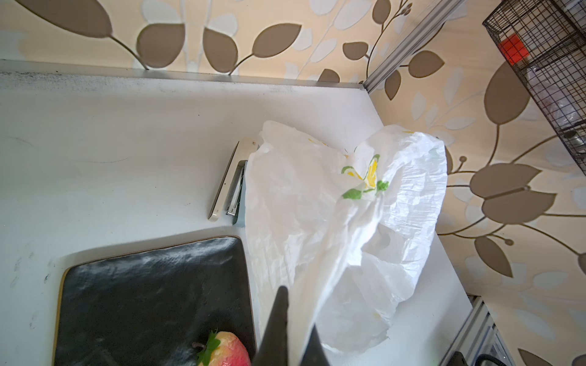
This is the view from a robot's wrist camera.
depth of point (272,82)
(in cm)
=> Its depth is about 52.2 centimeters.
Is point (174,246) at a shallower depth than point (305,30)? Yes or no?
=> Yes
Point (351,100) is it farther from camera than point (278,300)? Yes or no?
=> Yes
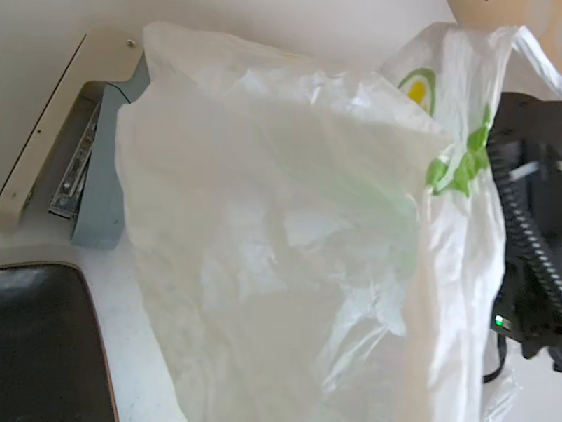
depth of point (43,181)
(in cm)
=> Its depth is about 35.5 centimeters.
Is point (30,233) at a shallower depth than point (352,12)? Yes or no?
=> Yes
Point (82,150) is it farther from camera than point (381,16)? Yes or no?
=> No
